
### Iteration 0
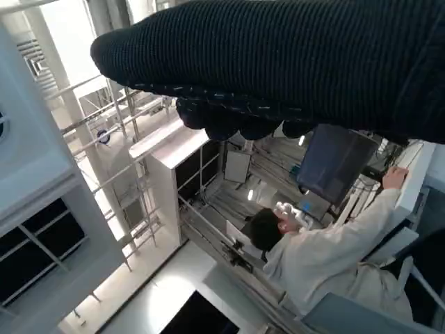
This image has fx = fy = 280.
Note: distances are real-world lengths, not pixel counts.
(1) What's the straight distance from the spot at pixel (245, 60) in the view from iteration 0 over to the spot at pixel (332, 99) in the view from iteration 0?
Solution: 0.8 in or so.

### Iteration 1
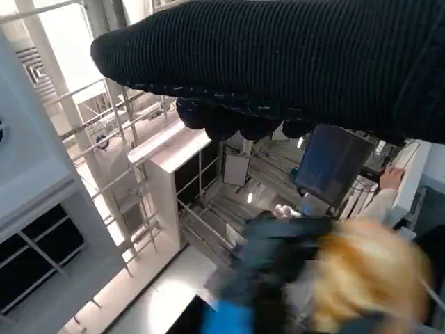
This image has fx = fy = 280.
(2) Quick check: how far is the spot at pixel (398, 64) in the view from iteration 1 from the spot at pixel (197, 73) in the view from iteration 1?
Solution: Somewhere around 1.7 in.
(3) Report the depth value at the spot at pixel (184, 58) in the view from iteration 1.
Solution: 2.7 in.
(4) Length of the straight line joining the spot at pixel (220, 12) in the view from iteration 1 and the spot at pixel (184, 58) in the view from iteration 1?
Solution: ~0.5 in
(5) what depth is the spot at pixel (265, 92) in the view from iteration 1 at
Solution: About 2.5 in.
